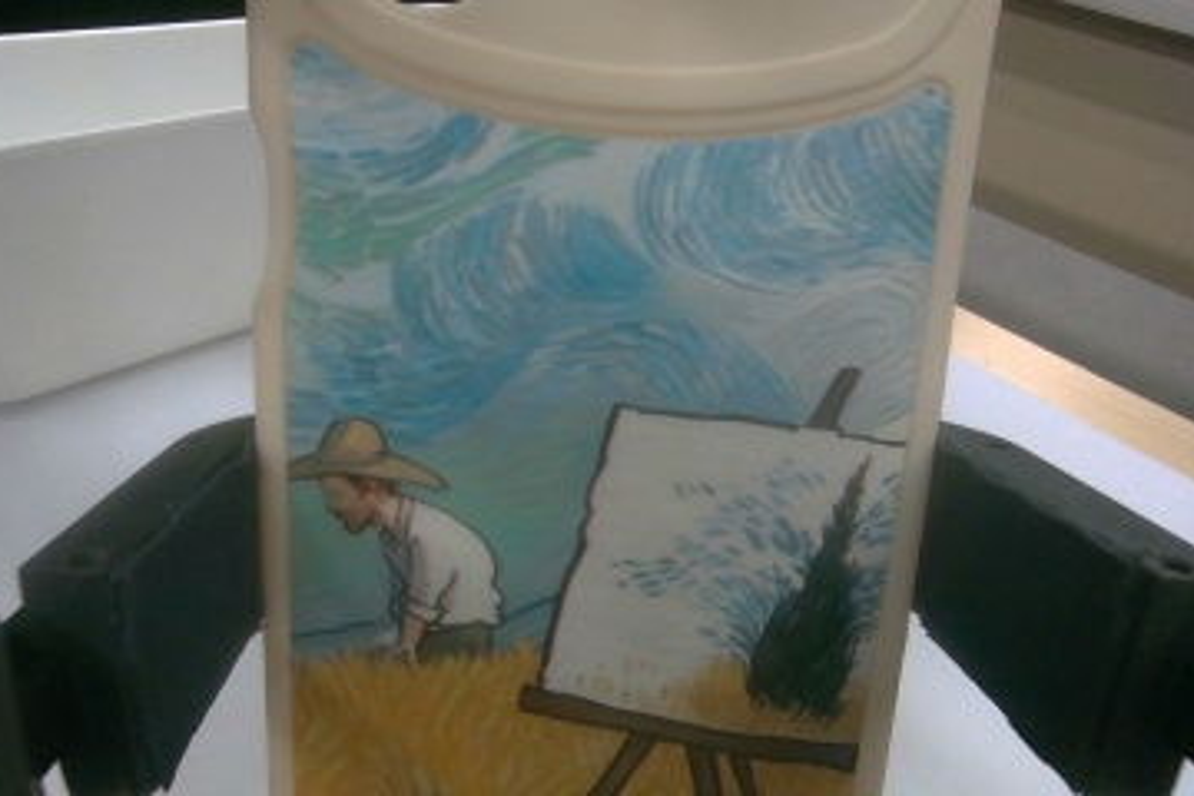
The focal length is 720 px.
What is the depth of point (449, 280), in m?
0.069
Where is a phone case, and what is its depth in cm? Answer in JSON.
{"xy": [621, 197], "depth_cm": 6.8}
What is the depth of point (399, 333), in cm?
7.0
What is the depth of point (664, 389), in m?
0.071
